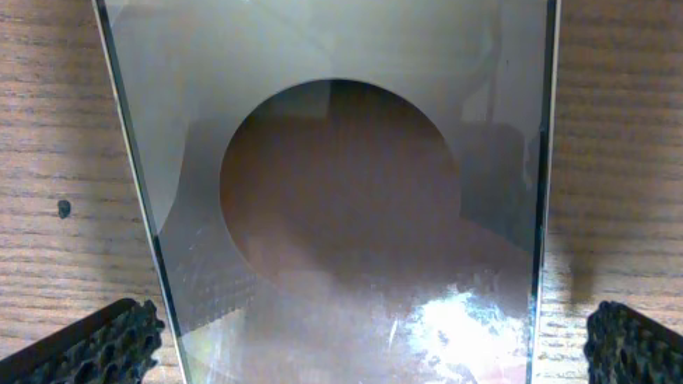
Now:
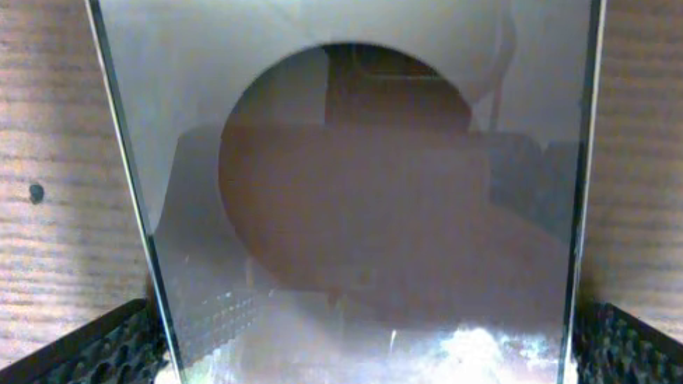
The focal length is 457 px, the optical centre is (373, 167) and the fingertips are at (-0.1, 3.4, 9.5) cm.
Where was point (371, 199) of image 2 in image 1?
[366, 213]
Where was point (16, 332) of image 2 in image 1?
[41, 334]
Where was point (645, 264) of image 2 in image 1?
[616, 269]
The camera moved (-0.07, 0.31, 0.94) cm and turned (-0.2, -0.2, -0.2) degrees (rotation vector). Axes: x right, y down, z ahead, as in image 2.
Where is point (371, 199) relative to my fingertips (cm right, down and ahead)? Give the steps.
Match in image 1: (366, 213)
Lens distortion: small
Corrected for the turn = (366, 213) rotated by (0.2, 0.2, 0.2) degrees = (367, 211)
Parallax in y = 211 − 199 = 12 px
Pixels from centre = 211 − 167 = 44 px
Depth = (focal length × move down − pixels from centre × move ahead) / parallax = (457 × 0.31 − 44 × 0.94) / 12 = (141.67 − 41.36) / 12 = 100.31 / 12 = 8.4 cm
Right of the camera = (x − centre x) × depth / focal length = (371 − 373) × 8.4 / 457 = 0.0 cm
Down from the camera = (y − centre y) × depth / focal length = (199 − 167) × 8.4 / 457 = 0.6 cm
Offset = (right, down, depth) − fingertips = (0.0, 0.6, 8.4) − (-0.1, 3.4, 9.5) = (0.1, -2.8, -1.1) cm
Is that point where the fingertips would close? no
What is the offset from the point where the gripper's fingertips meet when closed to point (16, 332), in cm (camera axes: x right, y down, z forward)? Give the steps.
Match in image 1: (41, 334)
Lens distortion: small
Corrected for the turn = (41, 334) rotated by (0.2, 0.2, 0.2) degrees = (43, 331)
Parallax in x = 43 − 16 = 27 px
Pixels from centre = 43 − 373 = -330 px
Depth = (focal length × move right − pixels from centre × move ahead) / parallax = (457 × (-0.07) − (-330) × 0.94) / 27 = (-31.99 − (-310.2)) / 27 = 278.21 / 27 = 10.3 cm
Right of the camera ≈ -8.2 cm
Down from the camera ≈ 3.8 cm
Offset = (right, down, depth) − fingertips = (-8.2, 3.8, 10.3) − (-0.1, 3.4, 9.5) = (-8.1, 0.4, 0.8) cm
Is that point where the fingertips would close? no
